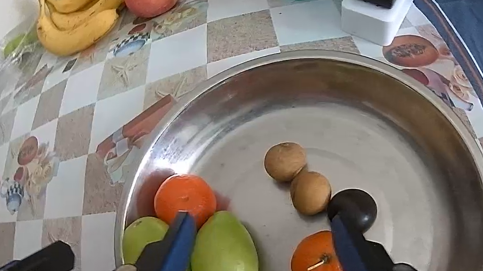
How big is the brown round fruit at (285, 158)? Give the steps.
Real size ≈ 2.6 cm
Edge pixels: (270, 175), (299, 144)
Size in the image = √((299 - 270)² + (175 - 144)²) = 42 px
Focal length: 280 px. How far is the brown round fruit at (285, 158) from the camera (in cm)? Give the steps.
Depth = focal length · real size / size in the image = 280 · 2.6 / 42 = 17.3 cm
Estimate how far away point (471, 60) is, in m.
0.192
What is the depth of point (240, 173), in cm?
19.5
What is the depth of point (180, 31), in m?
0.278
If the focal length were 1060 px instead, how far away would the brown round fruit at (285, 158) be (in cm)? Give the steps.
Depth = focal length · real size / size in the image = 1060 · 2.6 / 42 = 65.6 cm
